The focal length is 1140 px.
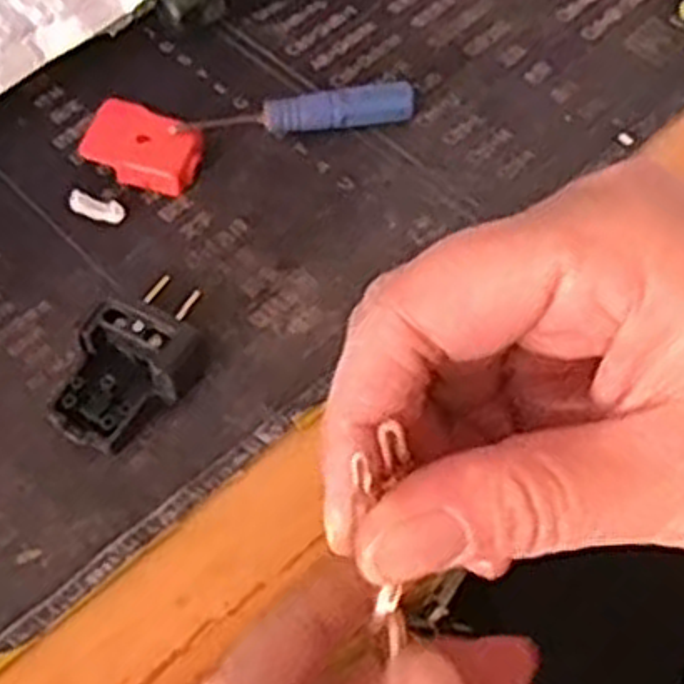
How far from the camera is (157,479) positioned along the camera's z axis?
0.34 metres

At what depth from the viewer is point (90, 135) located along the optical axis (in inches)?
15.85

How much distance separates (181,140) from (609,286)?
0.788ft

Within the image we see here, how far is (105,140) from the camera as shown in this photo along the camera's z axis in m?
0.40

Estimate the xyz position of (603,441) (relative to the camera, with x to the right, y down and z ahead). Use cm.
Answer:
(4.5, 1.7, 20.6)

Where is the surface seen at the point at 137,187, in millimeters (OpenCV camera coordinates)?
(-74, -56, 405)

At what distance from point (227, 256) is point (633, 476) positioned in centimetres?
21.4

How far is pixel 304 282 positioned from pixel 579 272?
193 mm

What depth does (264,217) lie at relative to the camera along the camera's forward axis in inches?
15.70

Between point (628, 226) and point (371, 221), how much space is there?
20.5 centimetres

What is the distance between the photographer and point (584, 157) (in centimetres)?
41.0

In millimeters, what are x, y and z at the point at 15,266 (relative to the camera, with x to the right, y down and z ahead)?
(-114, -27, 390)

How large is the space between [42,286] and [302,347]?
0.09 metres

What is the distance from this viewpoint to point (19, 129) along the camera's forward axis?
0.43 meters

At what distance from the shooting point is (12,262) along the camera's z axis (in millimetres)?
392

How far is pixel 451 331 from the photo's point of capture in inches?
7.94

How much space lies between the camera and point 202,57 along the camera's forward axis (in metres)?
0.44
